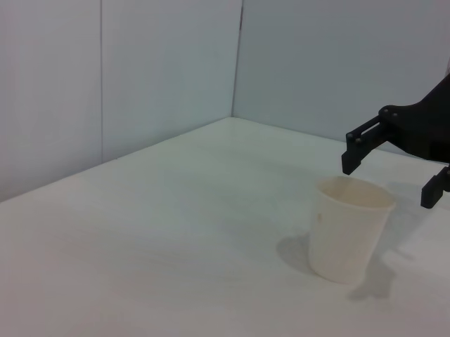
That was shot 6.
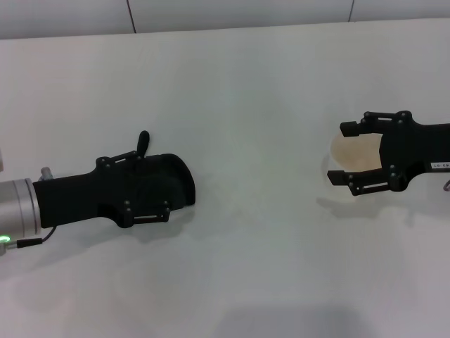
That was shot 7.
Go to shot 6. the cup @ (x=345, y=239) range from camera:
368 mm
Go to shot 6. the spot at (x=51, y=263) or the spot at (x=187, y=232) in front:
the spot at (x=51, y=263)
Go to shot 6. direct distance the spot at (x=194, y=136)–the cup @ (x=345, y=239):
429 mm
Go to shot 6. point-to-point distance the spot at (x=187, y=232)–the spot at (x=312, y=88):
488 mm
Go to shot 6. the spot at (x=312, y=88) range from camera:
819 mm
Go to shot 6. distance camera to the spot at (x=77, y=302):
323 mm
